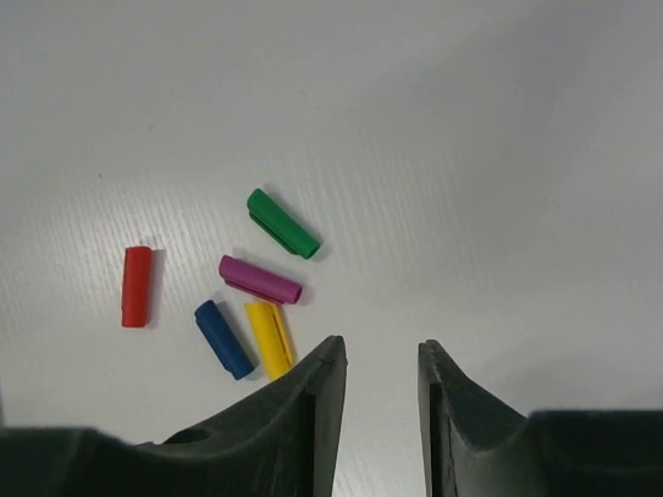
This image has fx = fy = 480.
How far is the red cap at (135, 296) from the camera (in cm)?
24.3
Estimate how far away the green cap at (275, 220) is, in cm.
23.4
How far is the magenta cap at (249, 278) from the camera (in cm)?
24.3
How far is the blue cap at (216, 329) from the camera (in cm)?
24.0
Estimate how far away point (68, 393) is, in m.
0.253
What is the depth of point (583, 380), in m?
0.233
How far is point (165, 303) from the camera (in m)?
0.249
